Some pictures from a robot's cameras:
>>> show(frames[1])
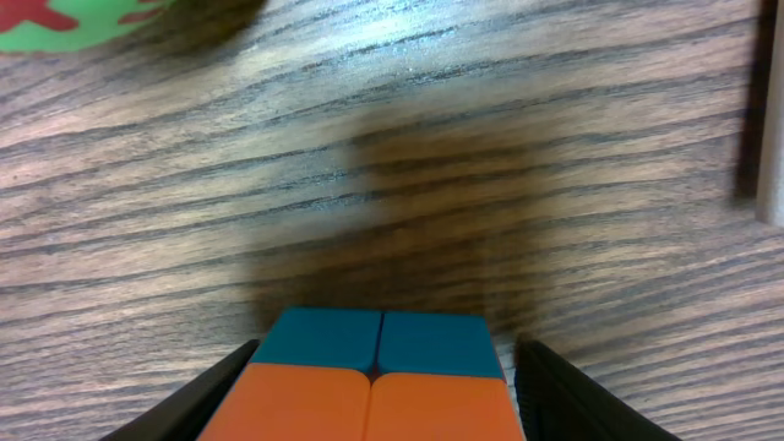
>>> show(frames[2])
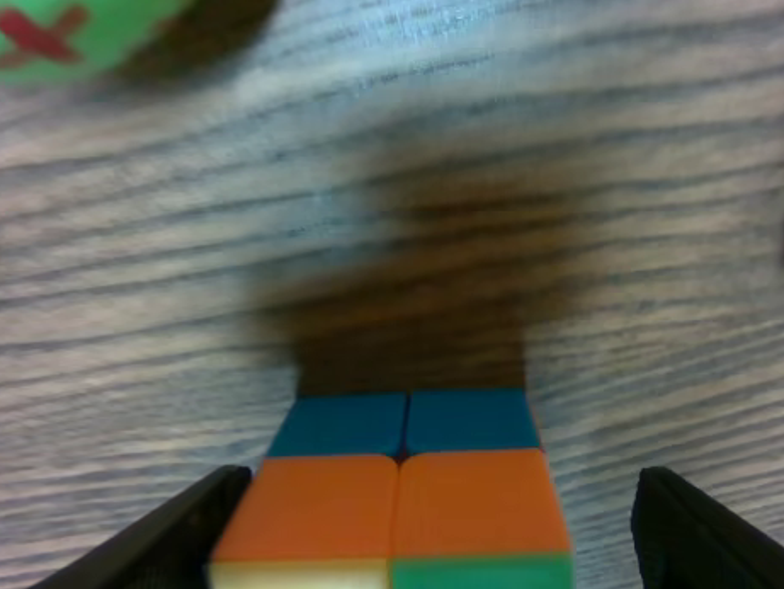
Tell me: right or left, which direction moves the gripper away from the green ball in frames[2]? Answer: right
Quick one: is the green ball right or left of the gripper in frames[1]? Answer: left
